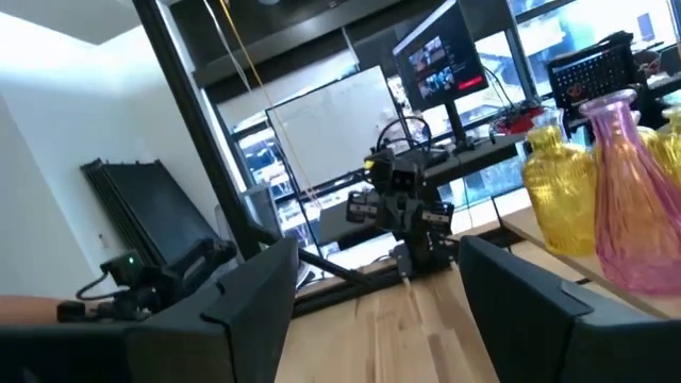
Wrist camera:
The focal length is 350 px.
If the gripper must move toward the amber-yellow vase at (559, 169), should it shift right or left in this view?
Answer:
right
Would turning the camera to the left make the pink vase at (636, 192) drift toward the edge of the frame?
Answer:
yes
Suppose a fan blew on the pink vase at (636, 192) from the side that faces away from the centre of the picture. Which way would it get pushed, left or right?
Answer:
left
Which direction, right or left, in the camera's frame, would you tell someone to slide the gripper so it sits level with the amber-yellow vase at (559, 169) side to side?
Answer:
right
